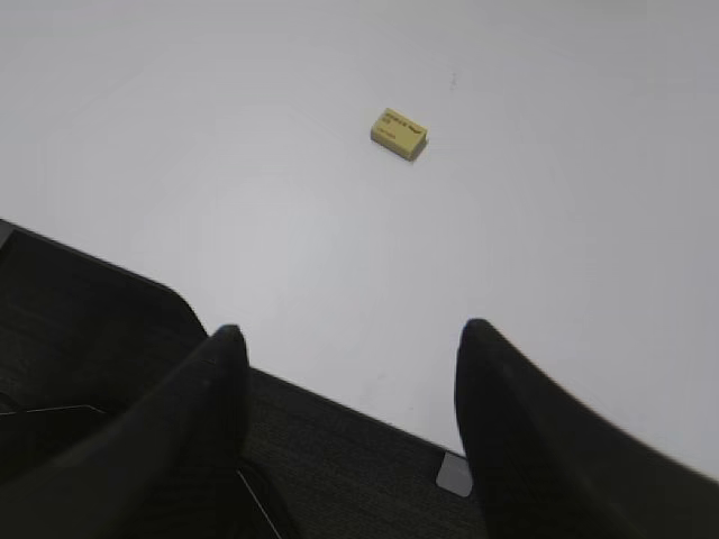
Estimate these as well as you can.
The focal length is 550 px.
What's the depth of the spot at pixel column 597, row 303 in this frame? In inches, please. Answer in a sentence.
The spot at pixel column 597, row 303 is at a depth of 13.0 in.
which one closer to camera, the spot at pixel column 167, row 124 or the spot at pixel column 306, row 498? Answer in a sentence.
Of the spot at pixel column 167, row 124 and the spot at pixel column 306, row 498, the shallower in depth is the spot at pixel column 167, row 124.
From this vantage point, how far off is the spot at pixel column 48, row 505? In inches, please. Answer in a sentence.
The spot at pixel column 48, row 505 sits 2.4 in from the camera.
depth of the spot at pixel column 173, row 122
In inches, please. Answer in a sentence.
The distance from the camera to the spot at pixel column 173, row 122 is 14.6 in.
